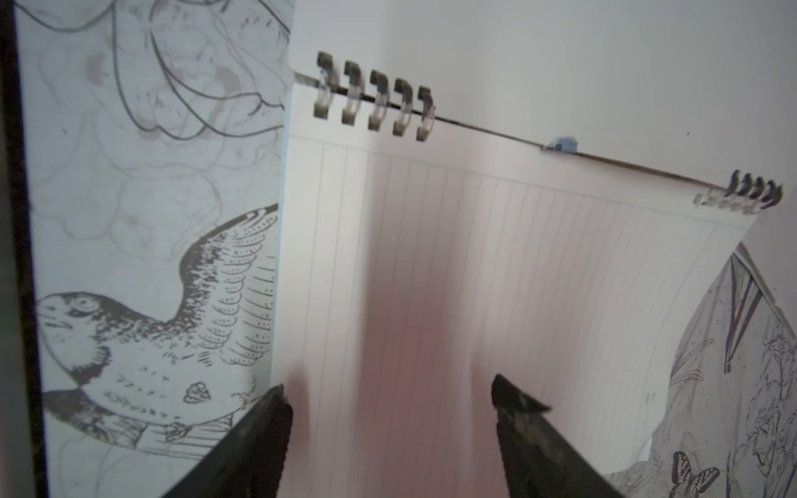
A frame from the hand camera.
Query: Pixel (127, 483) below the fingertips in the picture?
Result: yes
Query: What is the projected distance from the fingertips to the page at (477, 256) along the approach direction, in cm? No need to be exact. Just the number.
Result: 5
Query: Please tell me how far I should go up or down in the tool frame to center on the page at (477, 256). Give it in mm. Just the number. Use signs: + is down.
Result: -25
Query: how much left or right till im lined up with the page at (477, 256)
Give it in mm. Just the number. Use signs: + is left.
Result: -39
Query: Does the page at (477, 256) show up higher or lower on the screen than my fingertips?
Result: higher
